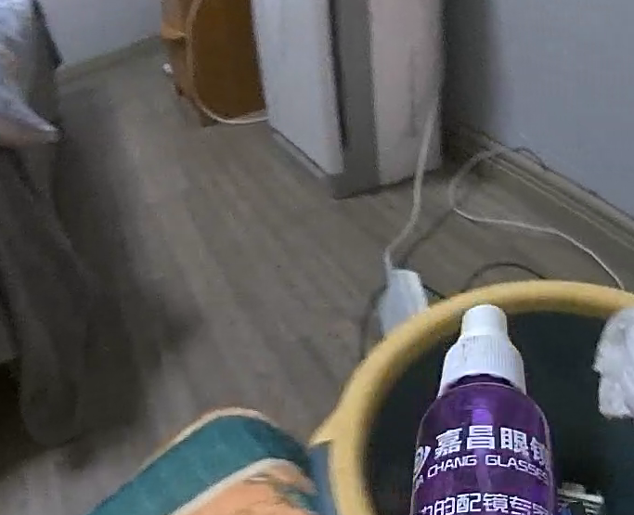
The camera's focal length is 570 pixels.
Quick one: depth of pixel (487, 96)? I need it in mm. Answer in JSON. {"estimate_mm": 994}
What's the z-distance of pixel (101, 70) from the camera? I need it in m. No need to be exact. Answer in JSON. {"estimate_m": 2.72}
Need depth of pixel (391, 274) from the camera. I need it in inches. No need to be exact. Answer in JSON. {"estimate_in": 29}
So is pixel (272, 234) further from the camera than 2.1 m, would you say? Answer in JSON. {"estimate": false}
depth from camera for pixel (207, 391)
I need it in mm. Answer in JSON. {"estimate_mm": 714}
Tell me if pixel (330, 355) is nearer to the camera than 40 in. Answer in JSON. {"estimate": true}
